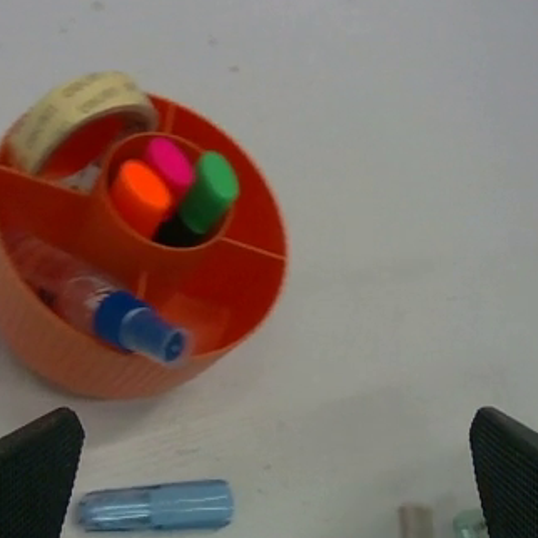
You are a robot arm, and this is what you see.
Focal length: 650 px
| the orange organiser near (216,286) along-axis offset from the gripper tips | 19 cm. |
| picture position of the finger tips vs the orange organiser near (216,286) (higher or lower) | Lower. |
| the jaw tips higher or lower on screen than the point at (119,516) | Higher. |
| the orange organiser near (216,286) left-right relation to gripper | Left. |
